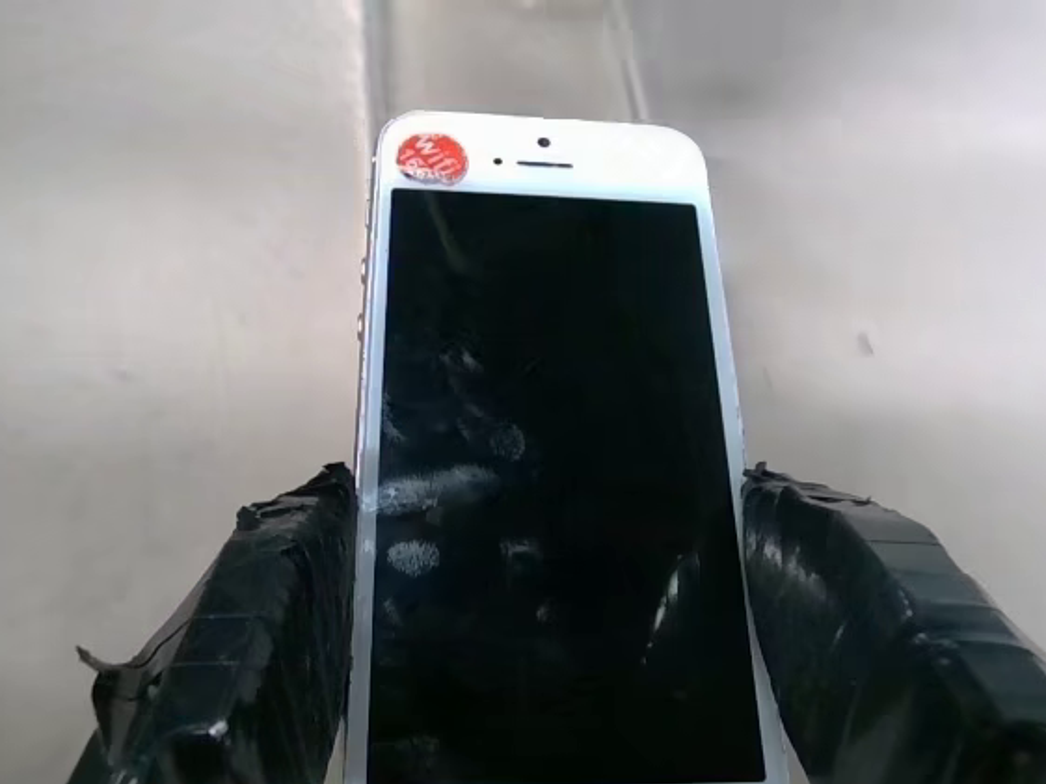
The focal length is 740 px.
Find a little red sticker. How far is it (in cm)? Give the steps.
Pixel: (429, 157)
Edges: (399, 153), (466, 163)
Size in pixels = sqrt((466 - 399)**2 + (163 - 153)**2) = 68 px
True size ~ 1.1 cm
Depth = focal length * true size / size in pixels = 740 * 1.1 / 68 = 12.0 cm
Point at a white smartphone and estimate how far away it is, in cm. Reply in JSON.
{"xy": [564, 730], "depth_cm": 8.7}
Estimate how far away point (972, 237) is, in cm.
14.8
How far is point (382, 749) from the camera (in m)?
0.09
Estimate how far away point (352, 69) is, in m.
0.14
